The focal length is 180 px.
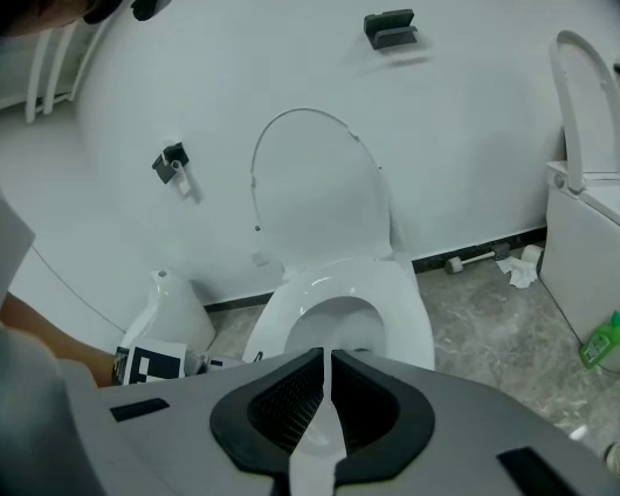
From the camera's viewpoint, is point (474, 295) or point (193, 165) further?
point (193, 165)

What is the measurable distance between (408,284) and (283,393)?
306 mm

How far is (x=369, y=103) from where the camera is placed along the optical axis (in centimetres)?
54.0

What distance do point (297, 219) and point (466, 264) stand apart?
0.874 meters

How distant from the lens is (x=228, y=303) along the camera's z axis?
1.323 meters

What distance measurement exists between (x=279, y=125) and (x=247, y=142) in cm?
38.5

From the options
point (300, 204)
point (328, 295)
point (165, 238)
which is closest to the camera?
point (328, 295)

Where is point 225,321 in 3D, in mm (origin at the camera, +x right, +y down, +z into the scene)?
(-667, 553, 1246)

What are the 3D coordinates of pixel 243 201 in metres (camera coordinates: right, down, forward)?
(-0.332, -0.233, 0.862)

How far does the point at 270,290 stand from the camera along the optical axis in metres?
1.139

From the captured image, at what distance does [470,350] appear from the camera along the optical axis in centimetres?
40.5

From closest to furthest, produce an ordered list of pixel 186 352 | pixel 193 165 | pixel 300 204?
pixel 186 352 → pixel 300 204 → pixel 193 165

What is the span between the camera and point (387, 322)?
0.892 ft

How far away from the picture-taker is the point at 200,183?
33.82 inches

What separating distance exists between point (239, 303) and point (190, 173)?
3.092 feet

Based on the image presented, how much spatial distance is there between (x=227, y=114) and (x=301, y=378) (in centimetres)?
95.3

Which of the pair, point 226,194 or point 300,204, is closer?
point 300,204

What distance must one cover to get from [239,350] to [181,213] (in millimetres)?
903

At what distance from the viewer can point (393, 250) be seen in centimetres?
40.9

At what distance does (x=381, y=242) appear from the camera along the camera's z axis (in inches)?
16.44

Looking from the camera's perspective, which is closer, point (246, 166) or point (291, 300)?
point (291, 300)

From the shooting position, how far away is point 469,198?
0.591 meters

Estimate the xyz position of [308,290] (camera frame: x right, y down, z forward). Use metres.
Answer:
(-0.005, 0.108, 0.438)
